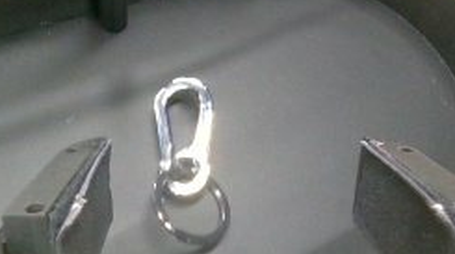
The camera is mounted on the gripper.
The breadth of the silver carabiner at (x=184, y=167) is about 20 mm.
